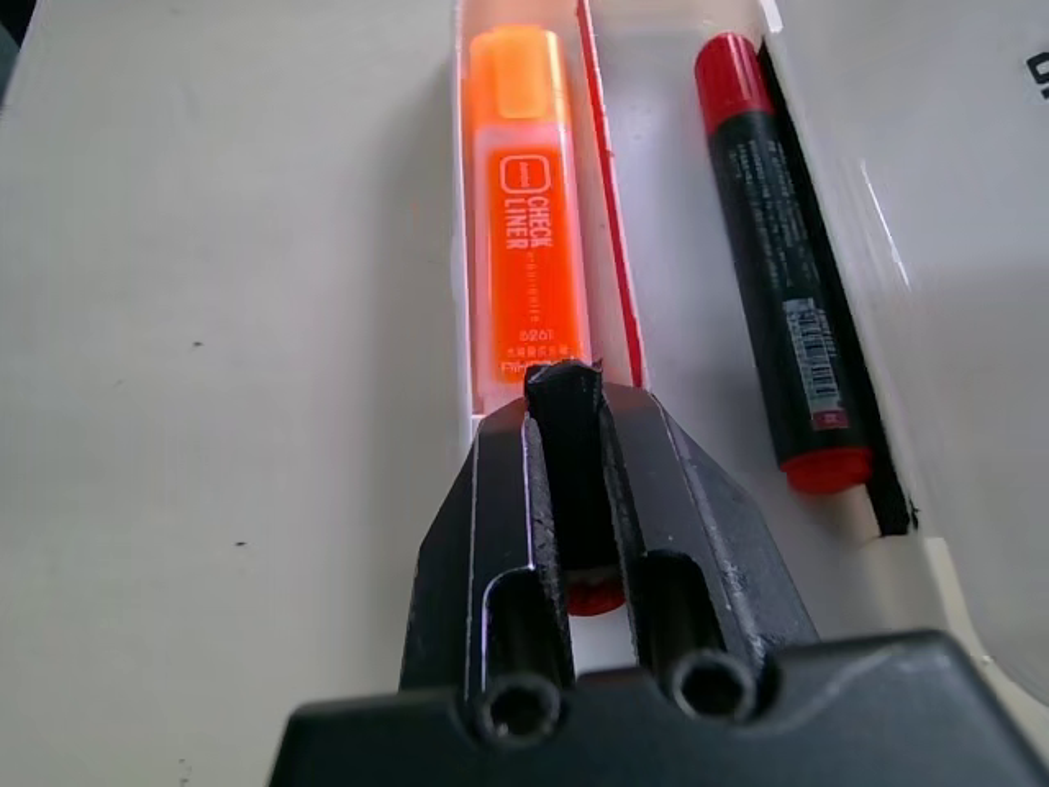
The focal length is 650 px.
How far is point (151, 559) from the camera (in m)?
0.131
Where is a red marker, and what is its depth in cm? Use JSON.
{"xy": [810, 405], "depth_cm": 12.7}
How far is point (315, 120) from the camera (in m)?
0.177
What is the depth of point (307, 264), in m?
0.159
